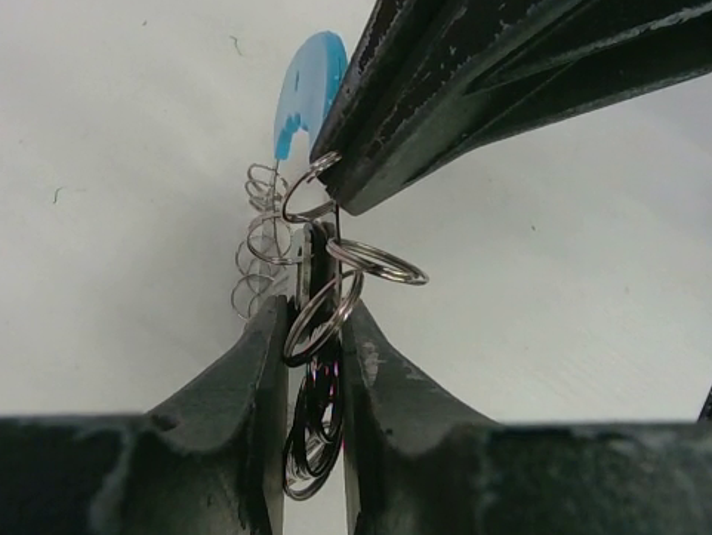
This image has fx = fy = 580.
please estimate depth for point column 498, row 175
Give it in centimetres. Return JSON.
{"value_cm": 31.3}
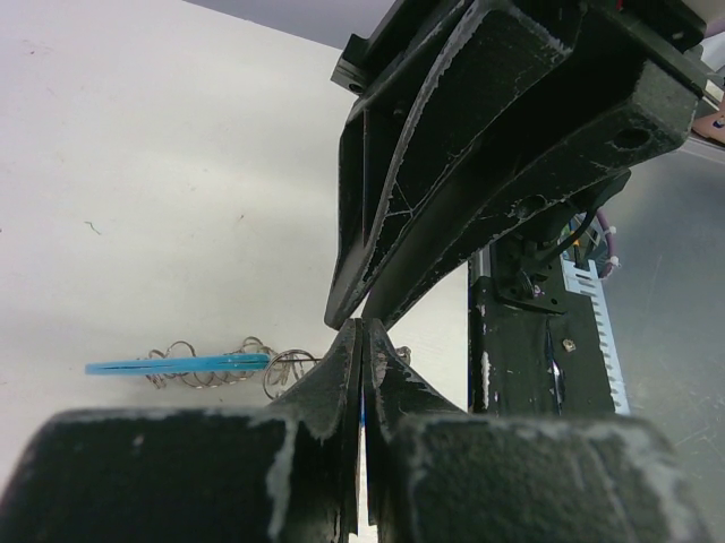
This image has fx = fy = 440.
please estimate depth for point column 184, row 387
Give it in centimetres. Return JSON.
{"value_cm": 28.3}
